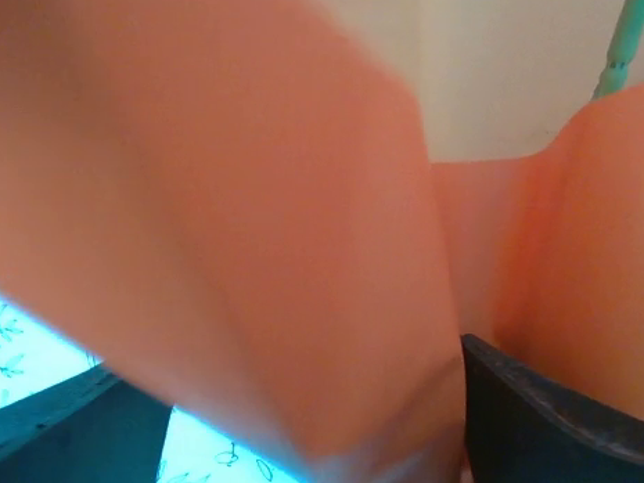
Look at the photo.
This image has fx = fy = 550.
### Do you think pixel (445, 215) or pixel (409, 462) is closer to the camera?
pixel (409, 462)

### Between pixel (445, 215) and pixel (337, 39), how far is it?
5.3 centimeters

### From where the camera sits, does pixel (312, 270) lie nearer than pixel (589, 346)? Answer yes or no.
yes

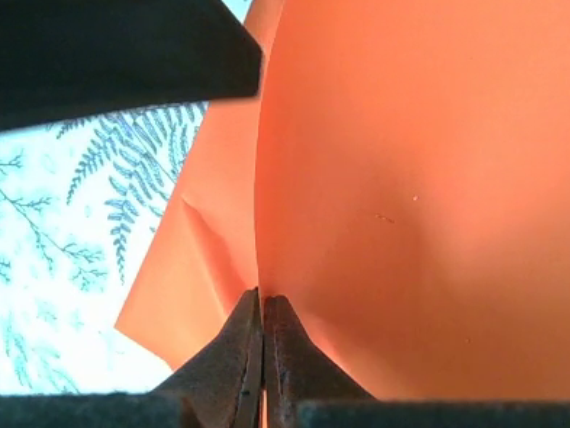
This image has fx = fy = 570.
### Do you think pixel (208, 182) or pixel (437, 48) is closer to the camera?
pixel (437, 48)

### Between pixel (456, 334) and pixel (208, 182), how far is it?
8.9 centimeters

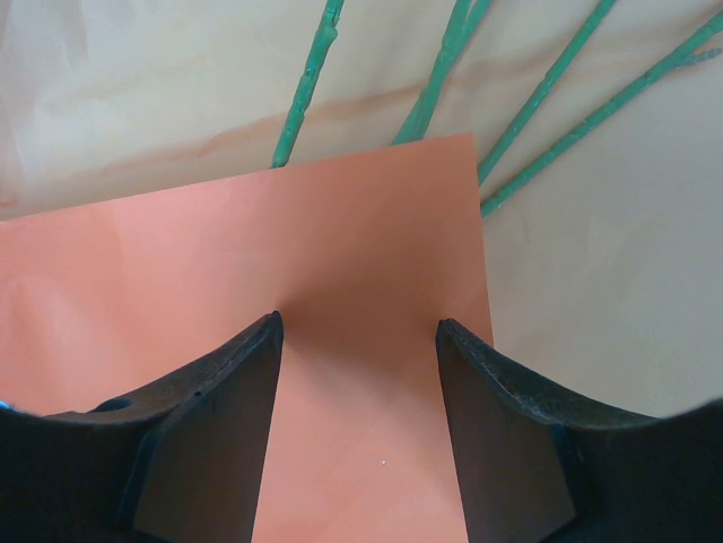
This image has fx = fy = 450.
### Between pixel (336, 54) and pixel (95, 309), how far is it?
13.2 centimeters

